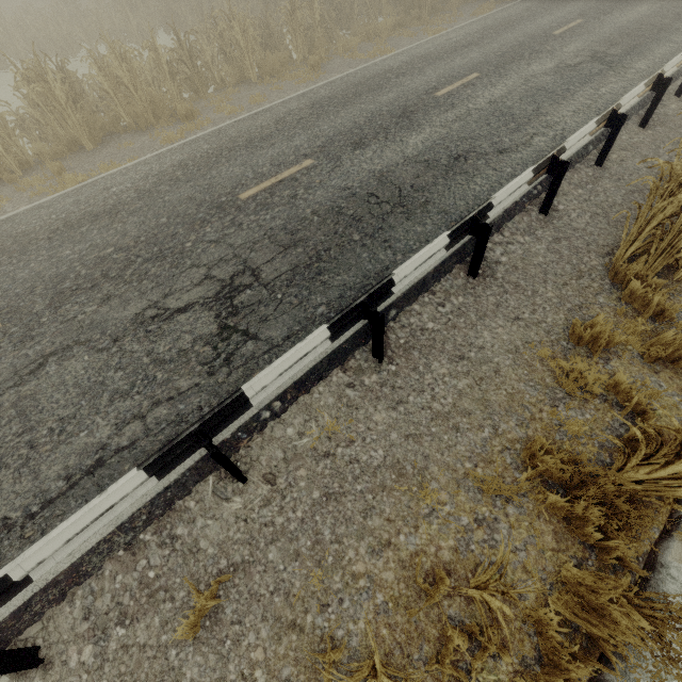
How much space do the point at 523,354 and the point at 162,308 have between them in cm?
479

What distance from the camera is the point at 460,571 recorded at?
291 cm

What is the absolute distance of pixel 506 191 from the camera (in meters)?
4.73

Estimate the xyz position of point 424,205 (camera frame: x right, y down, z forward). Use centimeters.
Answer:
(142, -231, 580)

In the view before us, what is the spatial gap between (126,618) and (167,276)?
4101mm

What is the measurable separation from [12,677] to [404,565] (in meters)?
3.27

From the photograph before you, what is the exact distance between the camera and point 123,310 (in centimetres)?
479

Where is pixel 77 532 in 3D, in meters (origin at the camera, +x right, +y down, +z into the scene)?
(-2.00, 1.45, 2.59)

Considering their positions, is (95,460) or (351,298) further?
(351,298)

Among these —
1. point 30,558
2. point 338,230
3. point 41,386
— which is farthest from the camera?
point 338,230

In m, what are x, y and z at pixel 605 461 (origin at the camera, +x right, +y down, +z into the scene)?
(2.60, 1.19, 3.35)

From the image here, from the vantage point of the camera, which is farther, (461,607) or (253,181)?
(253,181)

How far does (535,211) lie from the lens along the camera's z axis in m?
5.74

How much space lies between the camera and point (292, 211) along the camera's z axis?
592cm

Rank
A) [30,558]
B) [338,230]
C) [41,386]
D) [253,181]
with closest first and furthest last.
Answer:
[30,558] < [41,386] < [338,230] < [253,181]

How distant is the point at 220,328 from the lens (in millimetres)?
4496

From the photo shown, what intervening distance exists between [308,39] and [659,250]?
45.2 ft

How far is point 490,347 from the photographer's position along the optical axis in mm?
4234

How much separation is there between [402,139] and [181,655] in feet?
28.0

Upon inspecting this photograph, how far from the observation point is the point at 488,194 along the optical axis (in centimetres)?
589

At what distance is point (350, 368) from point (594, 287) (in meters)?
3.57

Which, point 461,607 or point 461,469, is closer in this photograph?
point 461,607

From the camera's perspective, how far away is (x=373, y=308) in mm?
3580
